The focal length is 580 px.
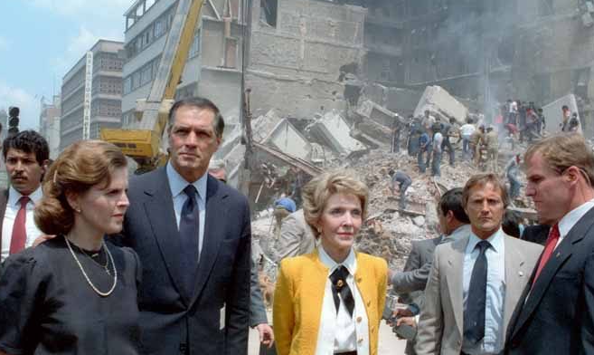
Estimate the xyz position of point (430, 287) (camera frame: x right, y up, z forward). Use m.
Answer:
(0.81, -0.67, 3.53)

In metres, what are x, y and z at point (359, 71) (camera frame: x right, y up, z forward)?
(4.61, 7.79, 43.07)

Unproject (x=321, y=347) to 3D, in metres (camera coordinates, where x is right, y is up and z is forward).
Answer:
(0.12, -0.81, 2.79)

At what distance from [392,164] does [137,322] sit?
72.8ft

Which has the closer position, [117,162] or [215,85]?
[117,162]

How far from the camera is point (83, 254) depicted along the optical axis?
7.52ft

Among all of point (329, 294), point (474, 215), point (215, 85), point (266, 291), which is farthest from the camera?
point (215, 85)

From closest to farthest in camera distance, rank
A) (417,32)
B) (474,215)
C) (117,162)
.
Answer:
(117,162) < (474,215) < (417,32)

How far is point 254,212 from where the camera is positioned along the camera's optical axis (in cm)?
2678

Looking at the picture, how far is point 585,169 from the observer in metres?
2.67

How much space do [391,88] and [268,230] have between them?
24.3 meters

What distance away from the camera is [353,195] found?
2978 mm

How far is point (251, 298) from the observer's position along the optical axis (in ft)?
11.3

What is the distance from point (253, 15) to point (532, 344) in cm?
3796

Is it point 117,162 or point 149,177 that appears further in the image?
point 149,177

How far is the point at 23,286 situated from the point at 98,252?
327mm

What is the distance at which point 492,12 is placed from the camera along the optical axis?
41.3m

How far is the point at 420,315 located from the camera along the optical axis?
3592 mm

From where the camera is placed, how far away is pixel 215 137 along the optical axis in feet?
10.2

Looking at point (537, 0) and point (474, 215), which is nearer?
point (474, 215)

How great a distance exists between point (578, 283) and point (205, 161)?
5.98 ft

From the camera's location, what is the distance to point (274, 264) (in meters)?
12.3

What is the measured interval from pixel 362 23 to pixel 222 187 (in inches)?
1648
